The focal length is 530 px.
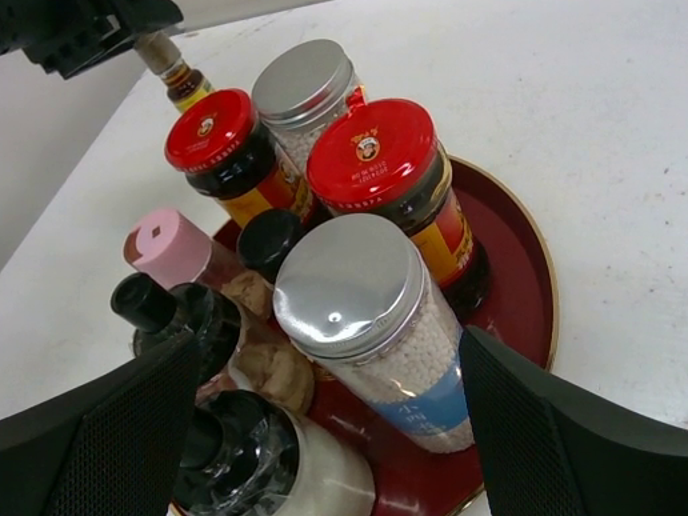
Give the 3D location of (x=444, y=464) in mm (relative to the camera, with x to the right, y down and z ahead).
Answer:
(56, 115, 287)

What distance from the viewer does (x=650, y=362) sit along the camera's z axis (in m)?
0.27

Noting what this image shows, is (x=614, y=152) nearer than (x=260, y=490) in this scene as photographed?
No

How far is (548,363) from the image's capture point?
0.890 ft

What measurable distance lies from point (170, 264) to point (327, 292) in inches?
6.90

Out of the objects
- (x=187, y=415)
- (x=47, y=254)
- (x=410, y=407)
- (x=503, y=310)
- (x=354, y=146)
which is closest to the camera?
(x=187, y=415)

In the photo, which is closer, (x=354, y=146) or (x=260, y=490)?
(x=260, y=490)

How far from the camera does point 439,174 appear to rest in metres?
0.25

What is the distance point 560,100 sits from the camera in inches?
15.74

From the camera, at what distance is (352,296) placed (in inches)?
7.34

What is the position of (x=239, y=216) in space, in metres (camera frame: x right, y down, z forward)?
(-0.072, -0.028, 0.362)

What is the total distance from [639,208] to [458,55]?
0.772 ft

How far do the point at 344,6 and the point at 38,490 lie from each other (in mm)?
649

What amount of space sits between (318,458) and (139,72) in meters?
0.79

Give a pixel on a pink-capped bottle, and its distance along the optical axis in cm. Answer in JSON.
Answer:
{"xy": [171, 248], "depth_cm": 32.9}

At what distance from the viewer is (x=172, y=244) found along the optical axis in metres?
0.33

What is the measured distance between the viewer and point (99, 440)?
87 mm

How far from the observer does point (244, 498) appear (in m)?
0.21
